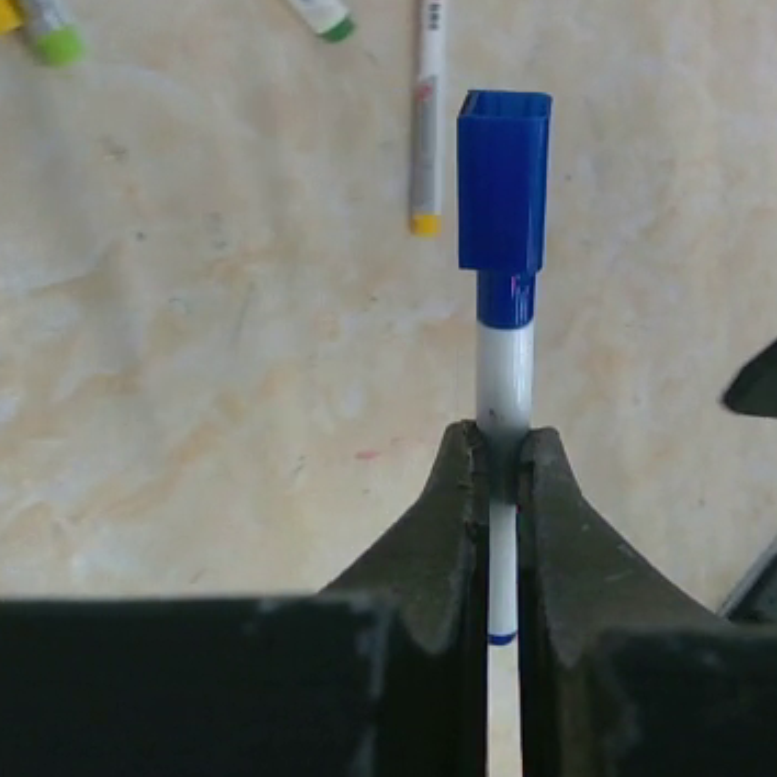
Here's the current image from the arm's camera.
the blue cap @ (501, 124) real width = 1.1 centimeters
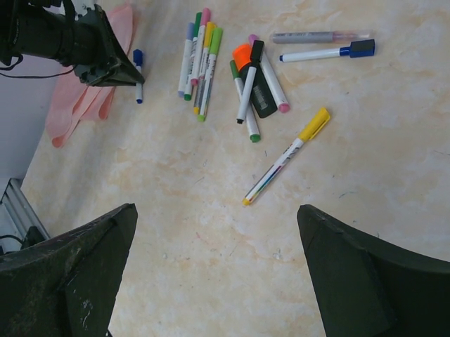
the orange cap @ (241, 54) real width = 2.3 centimeters
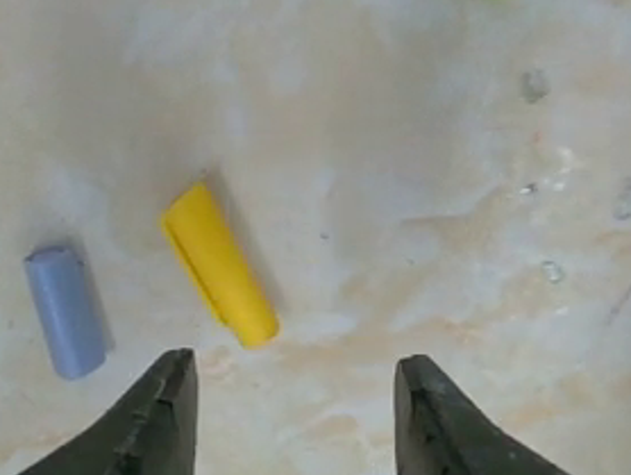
the yellow cap @ (196, 228) real width = 1.3 centimeters
